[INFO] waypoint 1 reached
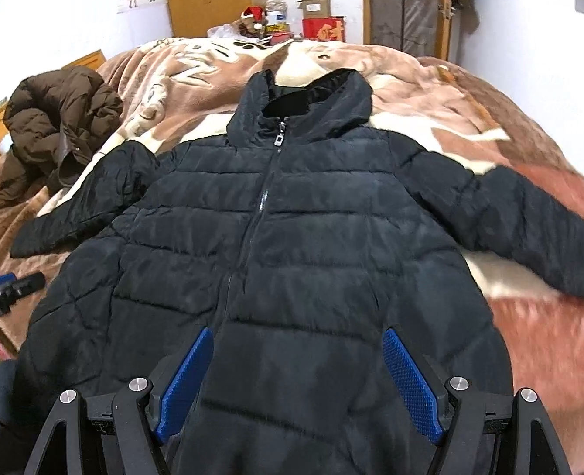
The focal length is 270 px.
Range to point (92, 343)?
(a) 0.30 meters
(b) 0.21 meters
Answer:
(b)
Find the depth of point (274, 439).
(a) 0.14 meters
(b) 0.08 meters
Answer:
(a)
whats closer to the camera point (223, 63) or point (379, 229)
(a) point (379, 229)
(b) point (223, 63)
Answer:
(a)
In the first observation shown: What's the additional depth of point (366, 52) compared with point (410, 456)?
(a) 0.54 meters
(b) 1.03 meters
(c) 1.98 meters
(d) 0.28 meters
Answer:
(a)
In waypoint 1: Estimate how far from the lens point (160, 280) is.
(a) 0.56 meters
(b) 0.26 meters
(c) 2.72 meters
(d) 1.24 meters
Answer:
(b)
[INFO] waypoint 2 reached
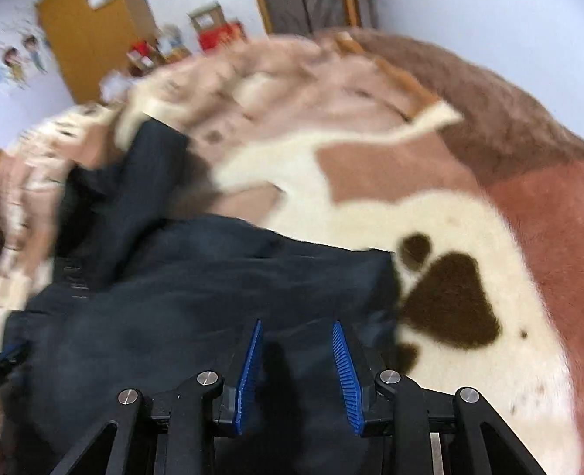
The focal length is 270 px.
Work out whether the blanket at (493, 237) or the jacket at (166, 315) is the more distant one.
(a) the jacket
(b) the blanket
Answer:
(b)
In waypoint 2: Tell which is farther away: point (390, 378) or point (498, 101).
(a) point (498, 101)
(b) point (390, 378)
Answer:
(a)
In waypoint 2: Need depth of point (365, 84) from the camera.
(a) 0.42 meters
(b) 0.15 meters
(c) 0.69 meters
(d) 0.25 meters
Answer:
(a)
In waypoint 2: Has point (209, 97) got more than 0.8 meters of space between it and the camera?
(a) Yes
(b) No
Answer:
(b)
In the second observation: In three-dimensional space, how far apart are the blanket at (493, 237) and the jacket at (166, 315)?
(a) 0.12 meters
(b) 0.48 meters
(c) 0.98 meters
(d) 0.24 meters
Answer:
(d)
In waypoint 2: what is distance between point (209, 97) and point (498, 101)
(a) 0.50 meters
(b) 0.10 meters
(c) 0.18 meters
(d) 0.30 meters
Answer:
(a)
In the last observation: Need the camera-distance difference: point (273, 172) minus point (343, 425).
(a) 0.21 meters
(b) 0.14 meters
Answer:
(a)
